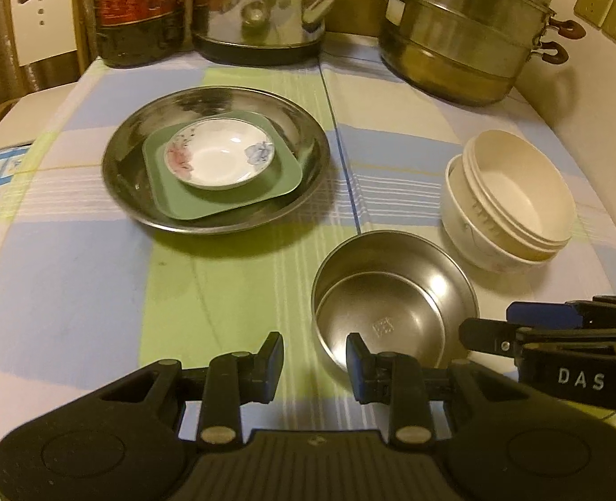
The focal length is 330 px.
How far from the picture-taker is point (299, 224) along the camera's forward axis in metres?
0.290

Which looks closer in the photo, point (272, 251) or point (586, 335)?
point (586, 335)

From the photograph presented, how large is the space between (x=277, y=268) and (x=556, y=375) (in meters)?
0.207

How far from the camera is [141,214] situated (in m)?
0.232

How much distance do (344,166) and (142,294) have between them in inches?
9.12

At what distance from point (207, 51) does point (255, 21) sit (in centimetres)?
9.2

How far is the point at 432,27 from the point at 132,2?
1.417 ft

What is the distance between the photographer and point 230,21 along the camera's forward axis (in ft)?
1.286

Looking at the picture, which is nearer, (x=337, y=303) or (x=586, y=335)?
(x=586, y=335)

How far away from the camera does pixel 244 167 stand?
31.1 cm

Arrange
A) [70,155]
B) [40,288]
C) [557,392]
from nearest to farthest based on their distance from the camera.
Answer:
[557,392]
[40,288]
[70,155]

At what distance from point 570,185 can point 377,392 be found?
1.705 feet

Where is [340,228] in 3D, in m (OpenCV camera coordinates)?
(0.028, -0.019, 0.294)

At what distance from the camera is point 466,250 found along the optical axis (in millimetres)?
247

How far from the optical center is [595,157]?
1.358 ft

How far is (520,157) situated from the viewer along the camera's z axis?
0.261m

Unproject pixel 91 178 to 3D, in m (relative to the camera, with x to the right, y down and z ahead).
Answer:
(-0.223, -0.076, 0.285)

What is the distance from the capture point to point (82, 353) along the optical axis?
0.195 metres

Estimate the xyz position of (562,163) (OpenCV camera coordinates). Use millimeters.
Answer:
(433, -153, 434)

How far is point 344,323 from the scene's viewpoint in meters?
0.240

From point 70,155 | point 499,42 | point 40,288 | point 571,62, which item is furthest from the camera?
point 571,62

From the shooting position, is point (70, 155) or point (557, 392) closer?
point (557, 392)

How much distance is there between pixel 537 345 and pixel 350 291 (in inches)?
5.88
